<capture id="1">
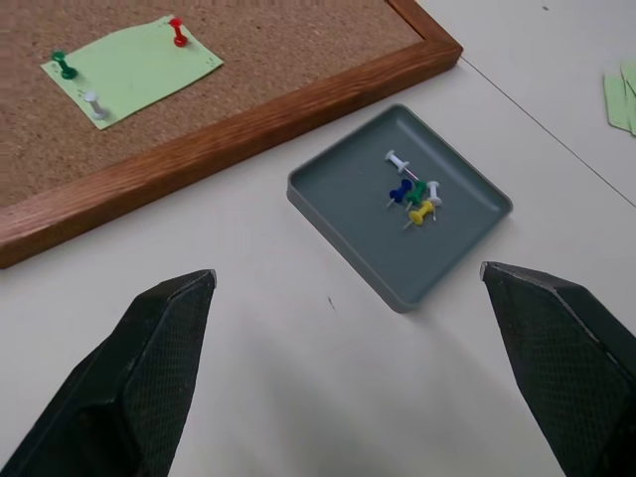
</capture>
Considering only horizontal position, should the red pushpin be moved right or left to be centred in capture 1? right
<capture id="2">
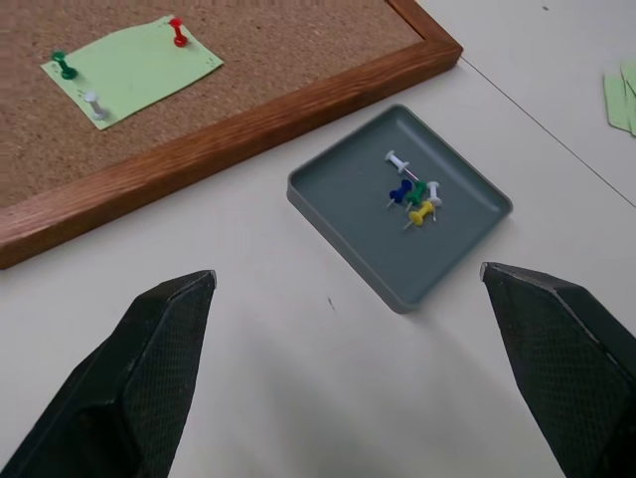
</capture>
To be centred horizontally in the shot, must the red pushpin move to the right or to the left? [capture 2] right
